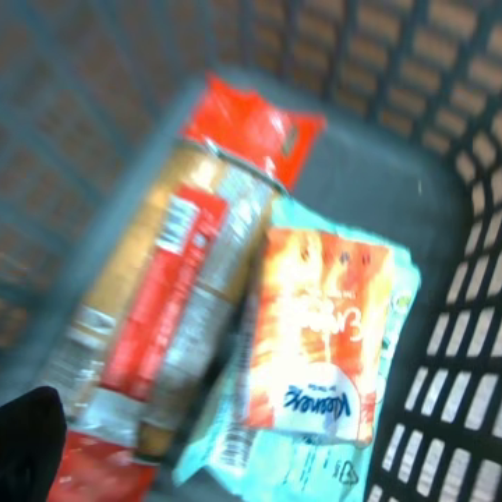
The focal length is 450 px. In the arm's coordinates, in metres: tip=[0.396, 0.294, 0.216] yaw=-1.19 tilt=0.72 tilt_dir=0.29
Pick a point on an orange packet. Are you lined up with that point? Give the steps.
Orange packet: pixel (326, 274)
Going straight down, the gripper lands at: (275, 396)
Gap right in the picture: about 0.019 m
Gap up in the picture: about 0.045 m
Picture right, in the arm's axes = (cos(yaw), sin(yaw)) = (cos(-1.19), sin(-1.19)) = (0.372, -0.928)
Picture up, in the arm's axes = (-sin(yaw), cos(yaw)) = (0.928, 0.372)
Move = gap right * picture right + gap up * picture up = 0.019 * (0.372, -0.928) + 0.045 * (0.928, 0.372) = (0.049, -0.001) m
Goal = tip + move = (0.396, 0.294) + (0.049, -0.001) = (0.445, 0.293) m
Distance to move = sqrt(0.049^2 + (-0.001)^2) = 0.049 m
Lined up (within 0.02 m)? 0.049 >= 0.02, so no
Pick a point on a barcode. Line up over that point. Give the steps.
Barcode: pixel (184, 209)
Going straight down, the gripper lands at: (275, 396)
Gap right in the picture: about -0.053 m
Gap up in the picture: about 0.103 m
Picture right, in the arm's axes = (cos(yaw), sin(yaw)) = (cos(-1.19), sin(-1.19)) = (0.372, -0.928)
Picture up, in the arm's axes = (-sin(yaw), cos(yaw)) = (0.928, 0.372)
Move = gap right * picture right + gap up * picture up = -0.053 * (0.372, -0.928) + 0.103 * (0.928, 0.372) = (0.076, 0.087) m
Goal = tip + move = (0.396, 0.294) + (0.076, 0.087) = (0.472, 0.381) m
Distance to move = sqrt(0.076^2 + 0.087^2) = 0.116 m
Already lined up (within 0.02 m)? 0.116 >= 0.02, so no
